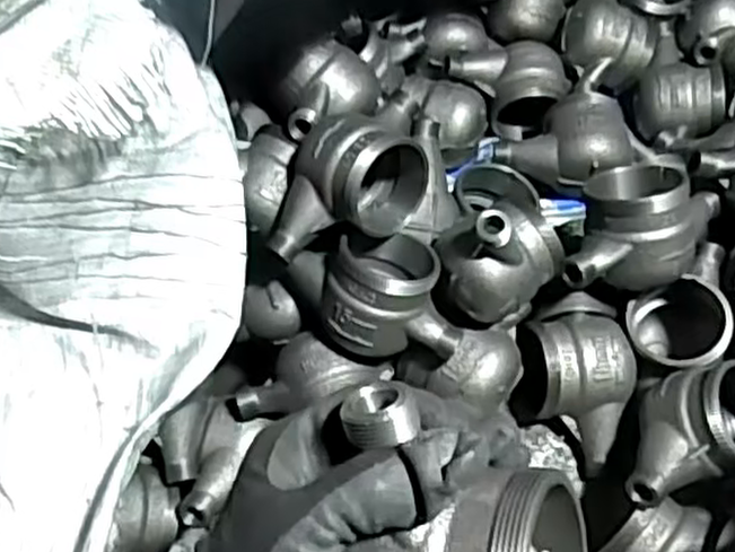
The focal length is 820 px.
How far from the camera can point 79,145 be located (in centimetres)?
42.5

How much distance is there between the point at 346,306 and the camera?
1.985ft

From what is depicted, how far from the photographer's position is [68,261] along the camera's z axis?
0.478 m

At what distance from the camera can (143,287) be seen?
52.0cm

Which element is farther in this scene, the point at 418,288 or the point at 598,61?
the point at 598,61

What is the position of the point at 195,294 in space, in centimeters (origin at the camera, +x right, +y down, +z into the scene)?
(-11.2, 1.2, 53.3)

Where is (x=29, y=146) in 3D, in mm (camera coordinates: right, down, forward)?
(-167, -64, 402)

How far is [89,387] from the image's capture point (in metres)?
0.500

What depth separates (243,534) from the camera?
0.860ft

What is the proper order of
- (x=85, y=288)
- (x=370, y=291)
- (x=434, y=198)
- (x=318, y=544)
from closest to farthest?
(x=318, y=544)
(x=85, y=288)
(x=370, y=291)
(x=434, y=198)

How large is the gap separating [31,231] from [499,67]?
1.722 ft

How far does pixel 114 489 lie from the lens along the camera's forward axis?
1.463ft

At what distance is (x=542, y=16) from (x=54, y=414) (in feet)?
2.039

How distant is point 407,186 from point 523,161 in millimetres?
185

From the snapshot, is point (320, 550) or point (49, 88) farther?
point (49, 88)

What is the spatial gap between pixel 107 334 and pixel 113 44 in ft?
0.605

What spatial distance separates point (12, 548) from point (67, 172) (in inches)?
8.26

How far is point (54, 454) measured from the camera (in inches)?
18.80

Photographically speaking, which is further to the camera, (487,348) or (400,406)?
(487,348)

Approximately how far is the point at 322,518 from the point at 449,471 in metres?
0.042

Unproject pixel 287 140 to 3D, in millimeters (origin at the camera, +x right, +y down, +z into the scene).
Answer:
(-65, -110, 659)

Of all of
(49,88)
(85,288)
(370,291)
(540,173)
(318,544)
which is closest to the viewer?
(318,544)

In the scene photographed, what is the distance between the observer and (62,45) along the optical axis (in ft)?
1.293
